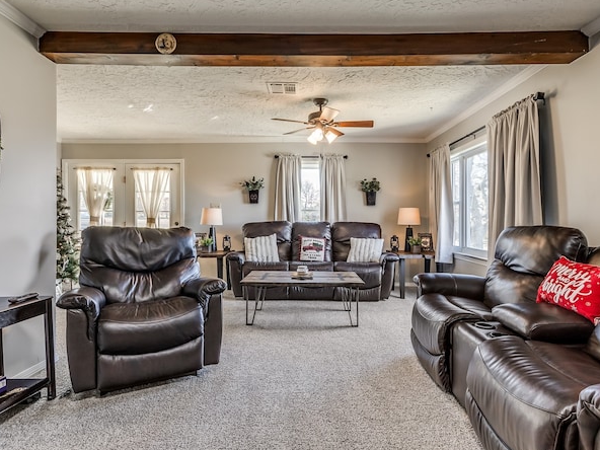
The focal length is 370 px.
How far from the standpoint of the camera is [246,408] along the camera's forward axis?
2164 mm

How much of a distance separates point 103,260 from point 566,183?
148 inches

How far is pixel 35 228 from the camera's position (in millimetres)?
2754

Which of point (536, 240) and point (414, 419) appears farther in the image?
point (536, 240)

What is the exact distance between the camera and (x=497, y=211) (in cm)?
377

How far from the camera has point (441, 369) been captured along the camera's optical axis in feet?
7.60

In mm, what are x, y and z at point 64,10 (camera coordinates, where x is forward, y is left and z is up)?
(2558, 1589, 1446)

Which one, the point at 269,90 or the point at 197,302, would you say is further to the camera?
the point at 269,90

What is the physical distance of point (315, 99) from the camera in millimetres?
4284

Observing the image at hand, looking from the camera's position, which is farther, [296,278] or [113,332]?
[296,278]

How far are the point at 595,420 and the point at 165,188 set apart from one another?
6269 mm

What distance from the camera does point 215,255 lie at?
551 centimetres

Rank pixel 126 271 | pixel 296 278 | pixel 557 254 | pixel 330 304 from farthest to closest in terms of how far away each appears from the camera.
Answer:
1. pixel 330 304
2. pixel 296 278
3. pixel 126 271
4. pixel 557 254

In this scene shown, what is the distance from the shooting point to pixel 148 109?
472 cm

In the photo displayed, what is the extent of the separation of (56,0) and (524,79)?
3.87 meters

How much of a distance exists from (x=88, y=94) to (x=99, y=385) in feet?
10.6

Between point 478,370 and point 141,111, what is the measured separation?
4.71 m

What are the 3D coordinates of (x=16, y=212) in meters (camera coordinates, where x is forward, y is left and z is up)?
(2.58, 1.94, 0.09)

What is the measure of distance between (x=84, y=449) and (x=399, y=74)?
145 inches

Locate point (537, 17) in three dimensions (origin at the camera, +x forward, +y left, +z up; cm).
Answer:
(262, -167, 146)

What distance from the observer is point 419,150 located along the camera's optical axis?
635 centimetres

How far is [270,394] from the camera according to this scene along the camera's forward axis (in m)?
2.34

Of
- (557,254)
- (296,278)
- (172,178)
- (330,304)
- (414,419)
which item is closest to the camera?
(414,419)
